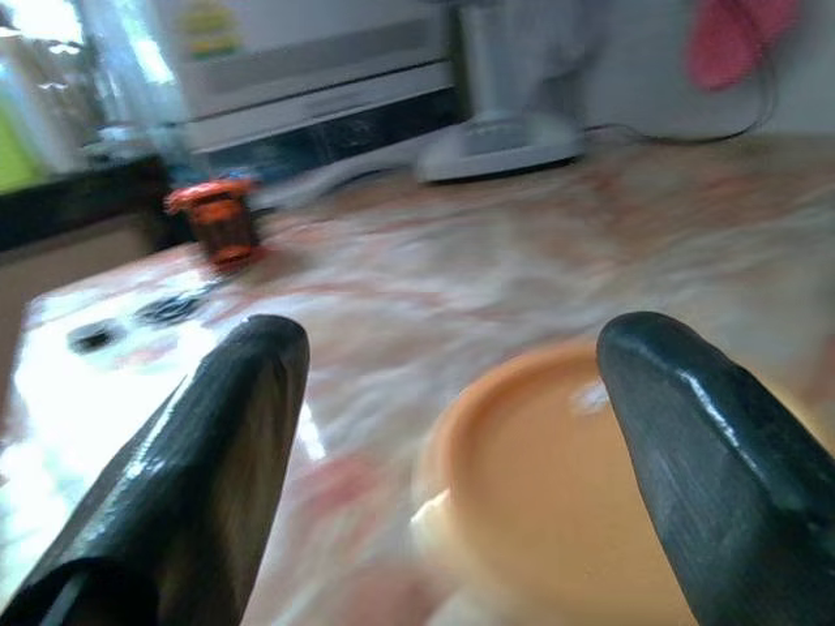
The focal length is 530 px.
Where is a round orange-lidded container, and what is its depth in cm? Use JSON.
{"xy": [215, 208], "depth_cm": 58.7}
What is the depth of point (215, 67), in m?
0.903
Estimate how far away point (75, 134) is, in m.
0.970
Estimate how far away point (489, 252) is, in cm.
50.6
